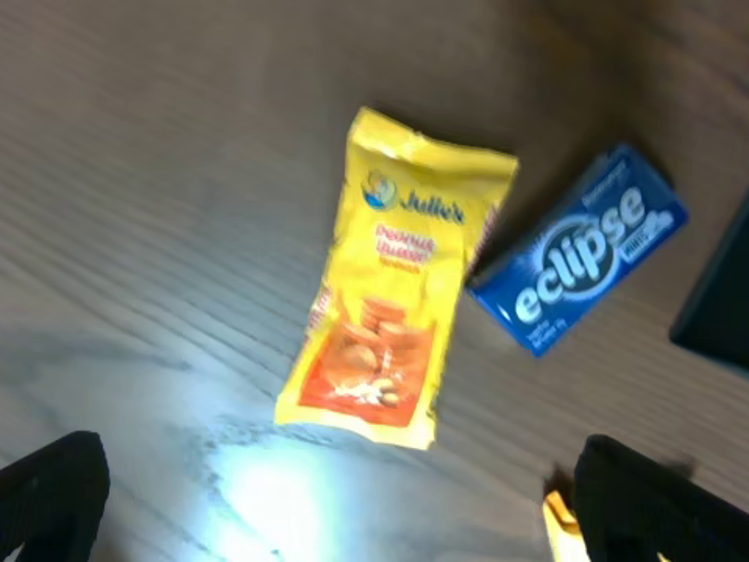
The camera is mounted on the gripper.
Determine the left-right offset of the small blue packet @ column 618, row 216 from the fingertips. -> Right by 10.3 centimetres
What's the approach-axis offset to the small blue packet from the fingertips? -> 10.5 centimetres
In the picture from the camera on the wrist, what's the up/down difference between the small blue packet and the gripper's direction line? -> Up by 1.3 centimetres
